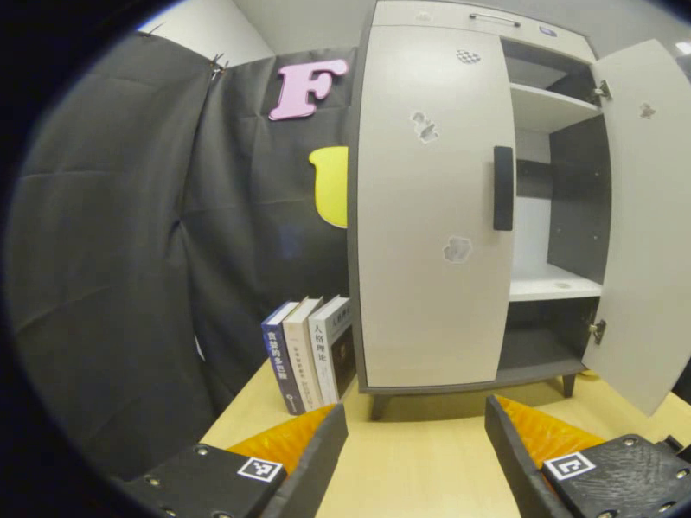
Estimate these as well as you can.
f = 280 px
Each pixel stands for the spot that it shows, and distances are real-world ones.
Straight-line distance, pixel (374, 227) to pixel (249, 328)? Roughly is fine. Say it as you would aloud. Eighty-six centimetres.
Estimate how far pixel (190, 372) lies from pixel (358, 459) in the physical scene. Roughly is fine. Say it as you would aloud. Seventy-eight centimetres.
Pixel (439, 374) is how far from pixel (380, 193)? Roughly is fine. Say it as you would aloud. Thirty-nine centimetres.
